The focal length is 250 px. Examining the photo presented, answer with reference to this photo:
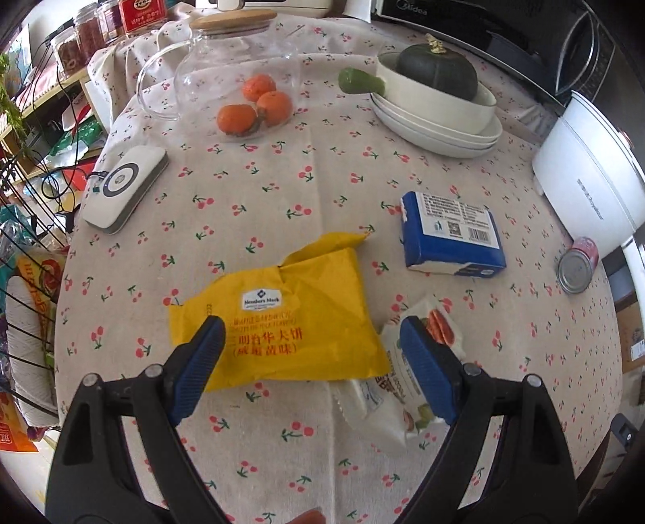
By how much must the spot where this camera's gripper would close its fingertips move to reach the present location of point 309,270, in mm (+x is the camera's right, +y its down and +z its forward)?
(-1, -26, 4)

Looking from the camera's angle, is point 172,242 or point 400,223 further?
point 400,223

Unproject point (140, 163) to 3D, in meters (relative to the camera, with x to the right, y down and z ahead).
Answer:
(-0.160, -0.085, 0.180)

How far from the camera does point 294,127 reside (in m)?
0.233

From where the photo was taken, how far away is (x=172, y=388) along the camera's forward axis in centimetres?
6.2

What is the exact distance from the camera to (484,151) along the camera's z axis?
0.211 metres

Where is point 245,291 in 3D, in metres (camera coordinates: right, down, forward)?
(-0.036, 0.020, 0.130)

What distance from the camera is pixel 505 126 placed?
0.998 ft

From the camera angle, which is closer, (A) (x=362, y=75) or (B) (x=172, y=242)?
(B) (x=172, y=242)

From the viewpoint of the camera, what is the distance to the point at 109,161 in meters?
0.194

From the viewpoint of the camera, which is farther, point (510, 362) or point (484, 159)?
point (484, 159)

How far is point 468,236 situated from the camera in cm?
16.2

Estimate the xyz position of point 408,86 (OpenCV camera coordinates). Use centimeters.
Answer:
(9.3, -16.1, 18.7)

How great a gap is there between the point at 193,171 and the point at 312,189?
0.109 metres

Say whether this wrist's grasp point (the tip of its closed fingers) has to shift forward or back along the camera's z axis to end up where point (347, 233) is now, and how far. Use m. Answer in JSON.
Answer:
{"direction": "forward", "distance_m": 0.033}

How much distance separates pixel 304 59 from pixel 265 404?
1.198 ft

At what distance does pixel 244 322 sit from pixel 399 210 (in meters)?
0.148

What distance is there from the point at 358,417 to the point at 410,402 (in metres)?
0.033

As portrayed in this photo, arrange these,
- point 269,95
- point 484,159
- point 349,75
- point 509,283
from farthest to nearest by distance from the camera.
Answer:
point 484,159 → point 269,95 → point 349,75 → point 509,283

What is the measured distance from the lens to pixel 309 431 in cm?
11.6

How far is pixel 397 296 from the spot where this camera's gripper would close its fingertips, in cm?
6.6

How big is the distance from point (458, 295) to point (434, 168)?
0.137 meters

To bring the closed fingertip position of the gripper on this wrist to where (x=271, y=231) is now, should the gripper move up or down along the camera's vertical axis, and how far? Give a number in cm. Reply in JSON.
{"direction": "up", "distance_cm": 5.1}

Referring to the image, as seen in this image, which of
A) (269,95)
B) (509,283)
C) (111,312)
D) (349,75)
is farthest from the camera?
(269,95)

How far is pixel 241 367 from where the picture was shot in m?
0.108

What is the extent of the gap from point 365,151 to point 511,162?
0.256 m

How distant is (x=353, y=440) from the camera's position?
11.4cm
